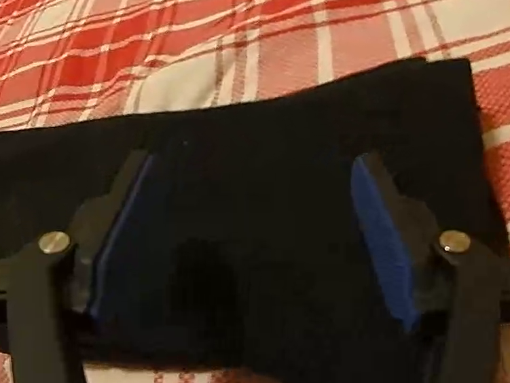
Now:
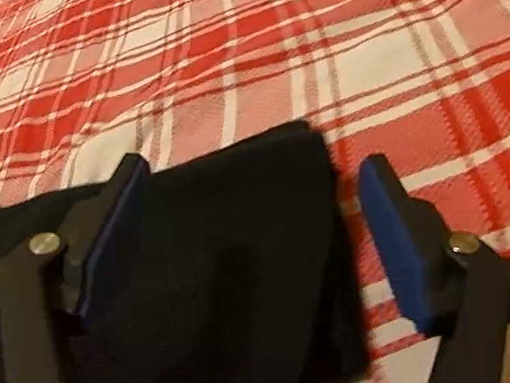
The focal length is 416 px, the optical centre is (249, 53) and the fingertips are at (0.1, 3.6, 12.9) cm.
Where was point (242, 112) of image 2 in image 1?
[338, 49]
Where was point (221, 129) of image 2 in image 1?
[316, 65]
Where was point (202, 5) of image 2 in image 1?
out of view
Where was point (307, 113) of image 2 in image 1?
[413, 54]
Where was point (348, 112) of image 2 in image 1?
[457, 55]
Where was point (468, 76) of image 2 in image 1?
out of view
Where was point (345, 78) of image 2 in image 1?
[447, 24]
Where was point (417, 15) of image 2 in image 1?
out of view
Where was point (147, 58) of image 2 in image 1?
out of view
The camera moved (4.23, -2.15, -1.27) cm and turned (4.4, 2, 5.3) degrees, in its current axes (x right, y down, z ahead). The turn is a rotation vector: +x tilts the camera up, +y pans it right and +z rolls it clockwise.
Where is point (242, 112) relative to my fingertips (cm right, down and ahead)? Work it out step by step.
Same point in image 1: (338, 49)
Lens distortion: small
With the camera's turn undone = (338, 49) rotated by (-4.4, -2, -5.3) degrees = (324, 73)
Parallax in x = 324 - 242 = 82 px
Pixels from centre = 324 - 249 = 75 px
Depth = (focal length * move right - pixels from centre * move ahead) / parallax = (416 * 4.23 - 75 * (-1.27)) / 82 = (1759.68 - (-95.25)) / 82 = 1854.93 / 82 = 22.6 cm
Right of the camera = (x - centre x) * depth / focal length = (242 - 249) * 22.6 / 416 = -0.4 cm
Down from the camera = (y - centre y) * depth / focal length = (112 - 53) * 22.6 / 416 = 3.2 cm
From the fingertips = (right, down, depth) - fingertips = (-0.4, 3.2, 22.6) - (0.1, 3.6, 12.9) = (-0.5, -0.4, 9.7) cm
Would closing now pinch that exact spot? no
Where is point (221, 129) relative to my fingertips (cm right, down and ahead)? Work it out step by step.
Same point in image 1: (316, 65)
Lens distortion: small
With the camera's turn undone = (316, 65) rotated by (-4.4, -2, -5.3) degrees = (304, 91)
Parallax in x = 304 - 221 = 83 px
Pixels from centre = 304 - 249 = 55 px
Depth = (focal length * move right - pixels from centre * move ahead) / parallax = (416 * 4.23 - 55 * (-1.27)) / 83 = (1759.68 - (-69.85)) / 83 = 1829.53 / 83 = 22.0 cm
Right of the camera = (x - centre x) * depth / focal length = (221 - 249) * 22.0 / 416 = -1.5 cm
Down from the camera = (y - centre y) * depth / focal length = (129 - 53) * 22.0 / 416 = 4.0 cm
From the fingertips = (right, down, depth) - fingertips = (-1.5, 4.0, 22.0) - (0.1, 3.6, 12.9) = (-1.6, 0.4, 9.1) cm
Would closing now pinch that exact spot? no
